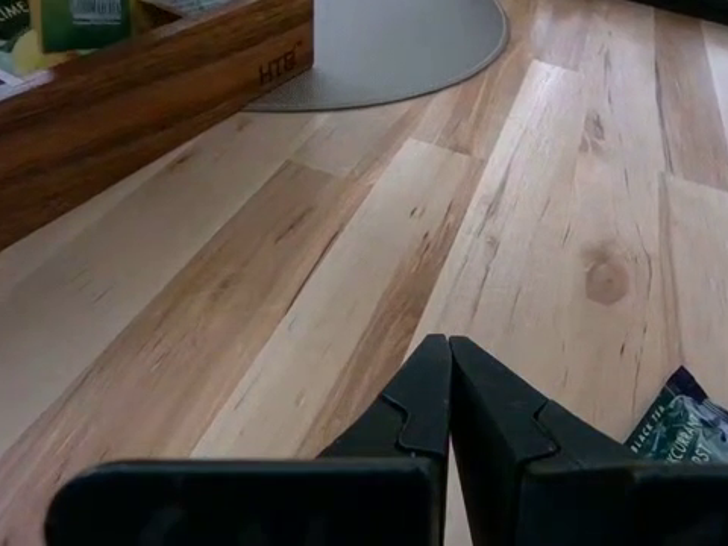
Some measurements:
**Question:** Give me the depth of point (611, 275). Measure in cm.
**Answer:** The camera is 19.9 centimetres from point (611, 275).

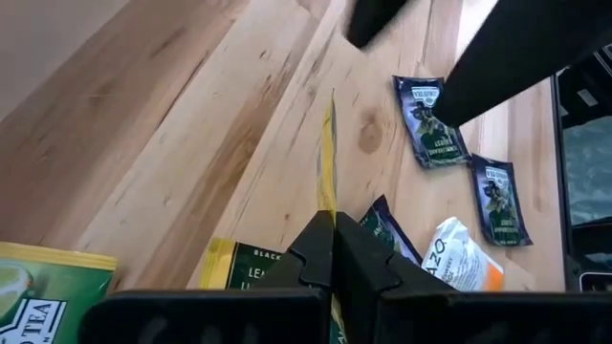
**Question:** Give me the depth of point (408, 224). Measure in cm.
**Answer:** The camera is 20.7 centimetres from point (408, 224).

